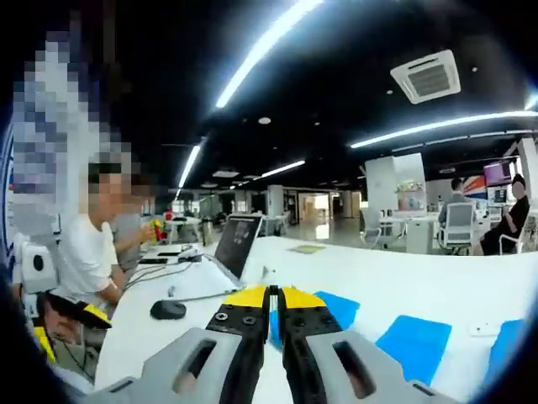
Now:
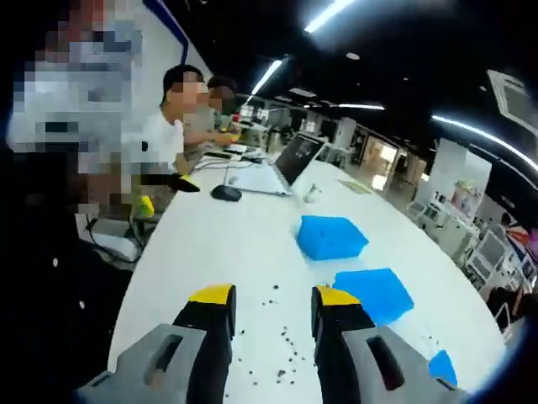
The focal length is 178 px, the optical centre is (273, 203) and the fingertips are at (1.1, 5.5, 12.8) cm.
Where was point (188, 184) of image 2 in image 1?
[103, 322]
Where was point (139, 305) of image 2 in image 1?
out of view
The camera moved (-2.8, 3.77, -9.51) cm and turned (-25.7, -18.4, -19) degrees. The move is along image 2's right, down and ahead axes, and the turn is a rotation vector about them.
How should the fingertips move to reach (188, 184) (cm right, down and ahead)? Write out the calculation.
Match in image 1: (103, 322)
Lens distortion: too large to triangulate
Depth by eye ≈ 30.4 cm
Right of the camera ≈ -15.8 cm
Down from the camera ≈ -3.5 cm
Offset = (right, down, depth) - fingertips = (-15.8, -3.5, 30.4) - (1.1, 5.5, 12.8) = (-16.9, -9.0, 17.6) cm
If I closed now, would that point be between the fingertips? no
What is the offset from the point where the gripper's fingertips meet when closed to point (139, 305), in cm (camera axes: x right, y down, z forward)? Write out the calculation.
Match in image 1: out of view, so can't triangulate
Depth by eye ≈ 18.1 cm
Right of the camera ≈ -20.8 cm
Down from the camera ≈ 15.7 cm
Offset = (right, down, depth) - fingertips = (-20.8, 15.7, 18.1) - (1.1, 5.5, 12.8) = (-21.9, 10.2, 5.3) cm
If I closed now, would that point be between the fingertips? no
